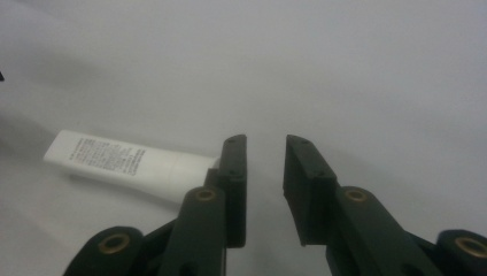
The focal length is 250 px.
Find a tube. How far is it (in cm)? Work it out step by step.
Pixel: (126, 165)
Edge pixels: (126, 186), (133, 144)
Span in the image = sqrt((133 - 126)^2 + (186 - 144)^2) = 43 px
Actual span: about 2.1 cm
Depth = focal length * actual span / span in the image = 250 * 2.1 / 43 = 12.2 cm
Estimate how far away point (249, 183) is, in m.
0.132
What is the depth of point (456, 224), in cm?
11.6
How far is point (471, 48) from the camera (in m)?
0.163
